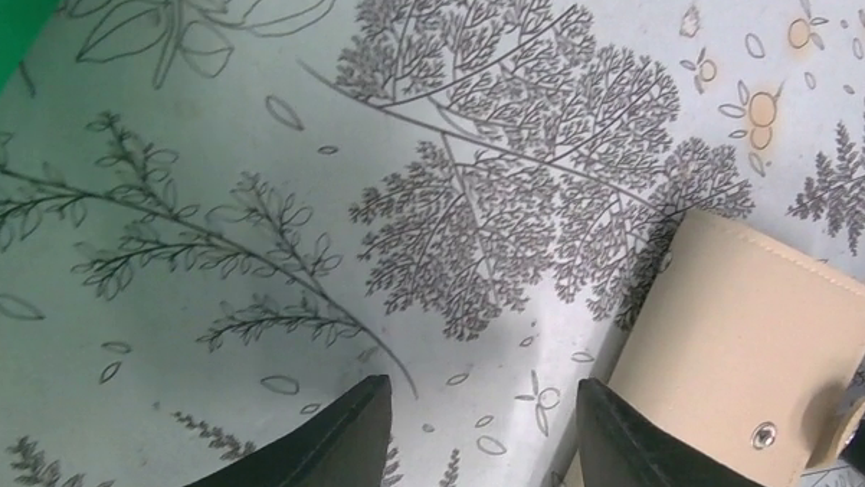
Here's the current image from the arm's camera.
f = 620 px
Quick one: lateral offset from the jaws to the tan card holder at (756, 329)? right 7.3 centimeters
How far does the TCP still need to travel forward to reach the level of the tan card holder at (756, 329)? approximately 2.2 centimeters
